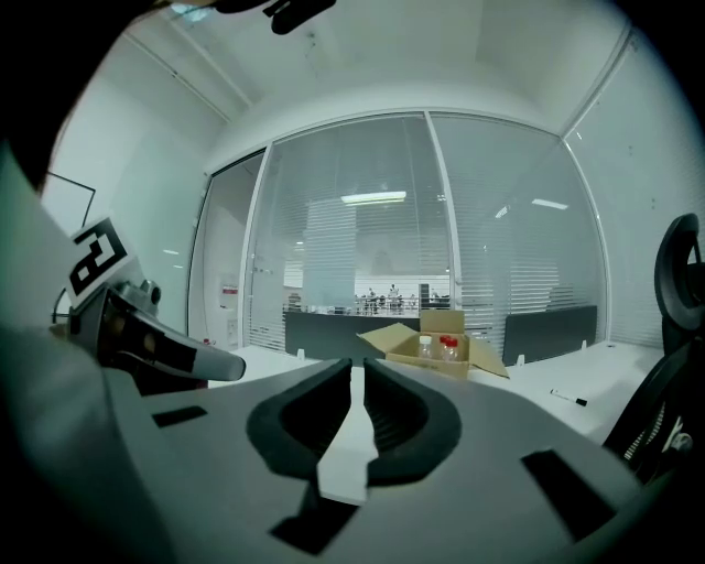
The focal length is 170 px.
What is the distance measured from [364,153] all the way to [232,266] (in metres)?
2.162

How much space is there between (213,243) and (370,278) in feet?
7.009

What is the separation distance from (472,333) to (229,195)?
2964 millimetres

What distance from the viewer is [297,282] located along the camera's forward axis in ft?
3.092

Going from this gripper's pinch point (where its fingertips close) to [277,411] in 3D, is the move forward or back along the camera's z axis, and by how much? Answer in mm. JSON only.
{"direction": "back", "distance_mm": 61}

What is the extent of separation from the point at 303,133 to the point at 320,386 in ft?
5.307

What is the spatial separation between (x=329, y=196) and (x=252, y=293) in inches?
31.71

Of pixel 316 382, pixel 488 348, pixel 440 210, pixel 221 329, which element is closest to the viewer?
pixel 316 382

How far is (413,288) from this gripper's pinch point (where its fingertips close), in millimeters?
743

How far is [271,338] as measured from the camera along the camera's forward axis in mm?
928

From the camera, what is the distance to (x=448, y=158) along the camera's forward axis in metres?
0.784

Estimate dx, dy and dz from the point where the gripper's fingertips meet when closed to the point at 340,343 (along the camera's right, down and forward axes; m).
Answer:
(-0.059, 0.275, 0.671)

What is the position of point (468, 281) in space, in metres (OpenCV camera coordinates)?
(0.541, 0.025, 0.696)

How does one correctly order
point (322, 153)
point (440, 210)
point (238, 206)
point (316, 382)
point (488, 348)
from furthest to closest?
point (238, 206), point (322, 153), point (440, 210), point (488, 348), point (316, 382)

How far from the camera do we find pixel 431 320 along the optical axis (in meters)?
0.600

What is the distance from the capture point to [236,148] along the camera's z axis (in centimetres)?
125.3

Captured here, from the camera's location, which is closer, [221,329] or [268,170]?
[268,170]

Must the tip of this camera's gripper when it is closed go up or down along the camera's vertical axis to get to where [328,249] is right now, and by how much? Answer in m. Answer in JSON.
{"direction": "up", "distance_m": 0.203}

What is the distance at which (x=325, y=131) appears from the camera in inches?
40.55

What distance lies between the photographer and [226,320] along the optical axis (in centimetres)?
170.9

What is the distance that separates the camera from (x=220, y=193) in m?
1.771

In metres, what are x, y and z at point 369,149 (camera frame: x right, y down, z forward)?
(0.099, -0.825, 0.924)

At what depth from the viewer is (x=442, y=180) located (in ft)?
2.548

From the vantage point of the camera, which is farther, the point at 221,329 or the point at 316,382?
the point at 221,329

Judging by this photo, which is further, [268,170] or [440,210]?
[268,170]

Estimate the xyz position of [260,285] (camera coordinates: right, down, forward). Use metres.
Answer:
(-0.613, 0.063, 1.001)

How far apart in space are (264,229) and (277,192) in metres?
0.288
